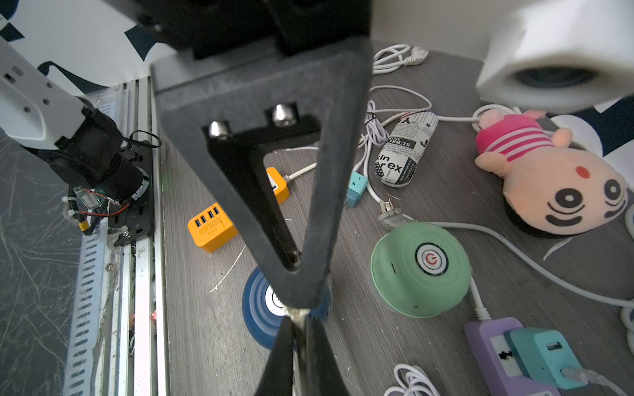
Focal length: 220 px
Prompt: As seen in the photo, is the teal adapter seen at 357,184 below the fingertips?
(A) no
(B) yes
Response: (A) no

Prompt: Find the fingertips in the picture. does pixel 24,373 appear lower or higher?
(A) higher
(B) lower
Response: (B) lower

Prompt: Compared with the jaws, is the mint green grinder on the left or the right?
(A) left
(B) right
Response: (B) right

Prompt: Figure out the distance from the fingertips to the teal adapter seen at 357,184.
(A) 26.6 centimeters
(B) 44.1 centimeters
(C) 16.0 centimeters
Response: (A) 26.6 centimeters

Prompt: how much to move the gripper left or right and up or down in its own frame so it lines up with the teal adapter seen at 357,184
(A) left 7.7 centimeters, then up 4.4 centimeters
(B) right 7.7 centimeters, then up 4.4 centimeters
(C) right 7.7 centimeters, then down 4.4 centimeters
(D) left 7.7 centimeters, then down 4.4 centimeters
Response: (C) right 7.7 centimeters, then down 4.4 centimeters

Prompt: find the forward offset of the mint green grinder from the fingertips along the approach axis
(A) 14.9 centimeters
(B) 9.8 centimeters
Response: (B) 9.8 centimeters

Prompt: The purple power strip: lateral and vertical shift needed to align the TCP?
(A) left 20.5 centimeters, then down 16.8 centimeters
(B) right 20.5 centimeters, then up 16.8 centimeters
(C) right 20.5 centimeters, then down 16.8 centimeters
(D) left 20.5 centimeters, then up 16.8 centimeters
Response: (C) right 20.5 centimeters, then down 16.8 centimeters

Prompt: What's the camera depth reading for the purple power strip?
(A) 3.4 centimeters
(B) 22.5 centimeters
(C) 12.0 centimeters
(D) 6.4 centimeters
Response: (B) 22.5 centimeters

